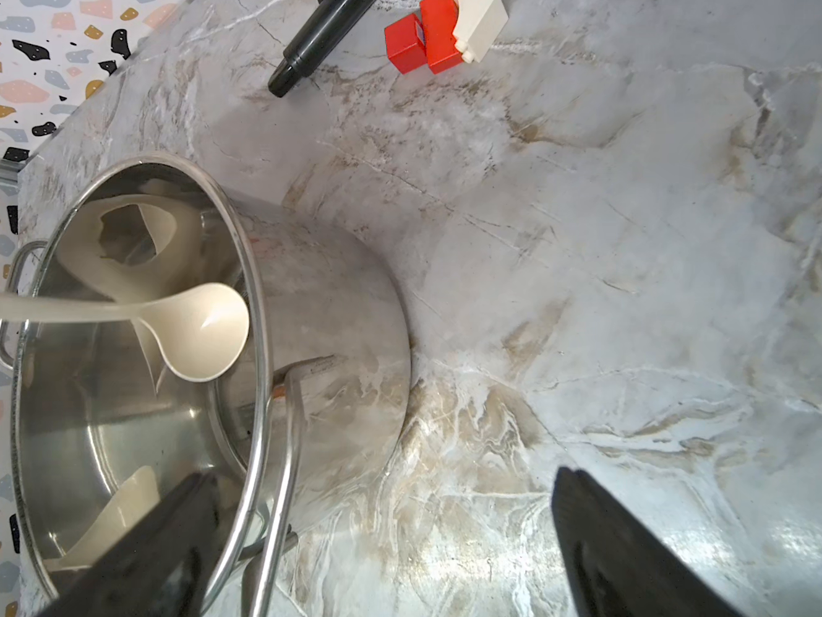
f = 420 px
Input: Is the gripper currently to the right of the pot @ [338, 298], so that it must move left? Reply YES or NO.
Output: YES
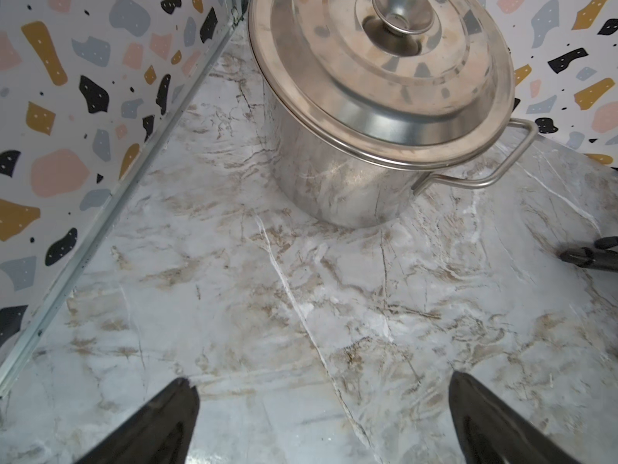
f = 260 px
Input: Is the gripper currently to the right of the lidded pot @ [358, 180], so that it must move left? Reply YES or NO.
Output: NO
